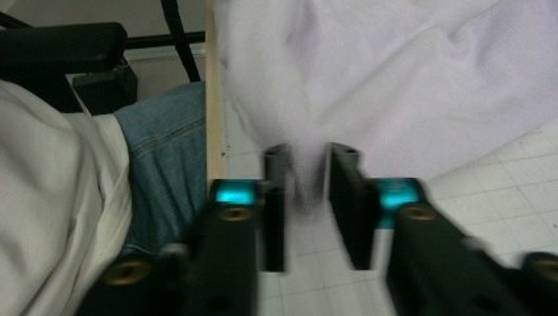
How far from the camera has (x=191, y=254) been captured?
0.203 ft

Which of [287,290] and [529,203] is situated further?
[529,203]

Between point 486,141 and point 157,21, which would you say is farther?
point 157,21

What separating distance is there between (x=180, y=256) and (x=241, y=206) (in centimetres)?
2.0

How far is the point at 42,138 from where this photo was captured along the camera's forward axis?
0.244 m

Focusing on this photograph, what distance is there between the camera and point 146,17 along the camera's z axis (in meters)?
1.464

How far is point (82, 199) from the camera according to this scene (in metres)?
0.243

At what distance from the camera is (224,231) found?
0.065 meters

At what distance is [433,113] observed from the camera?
19.5cm

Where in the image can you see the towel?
(395, 79)

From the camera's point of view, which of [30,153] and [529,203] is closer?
[529,203]

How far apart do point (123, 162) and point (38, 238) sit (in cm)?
10.6

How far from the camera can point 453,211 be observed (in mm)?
178

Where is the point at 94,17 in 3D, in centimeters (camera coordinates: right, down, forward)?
(-95.8, -72.6, 147.4)

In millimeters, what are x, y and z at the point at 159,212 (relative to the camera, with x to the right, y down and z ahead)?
(-127, 59, 307)

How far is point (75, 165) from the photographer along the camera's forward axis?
25.0 cm

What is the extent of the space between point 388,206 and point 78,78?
1.264 metres

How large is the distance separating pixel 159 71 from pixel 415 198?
1363mm
